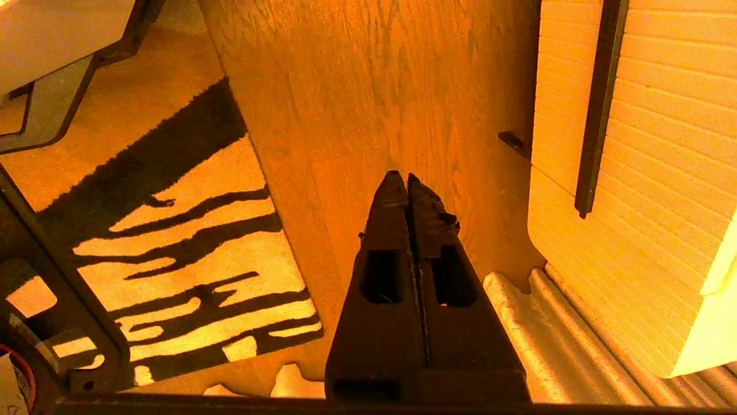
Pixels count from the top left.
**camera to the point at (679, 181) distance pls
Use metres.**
0.330 metres.

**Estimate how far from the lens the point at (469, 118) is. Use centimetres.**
67.5 centimetres.

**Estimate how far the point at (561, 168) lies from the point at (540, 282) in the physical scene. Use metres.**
0.449 metres.

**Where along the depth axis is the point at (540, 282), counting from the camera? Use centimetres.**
87.1 centimetres.

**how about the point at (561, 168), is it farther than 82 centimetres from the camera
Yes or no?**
No.

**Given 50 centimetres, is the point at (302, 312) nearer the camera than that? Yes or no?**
No.

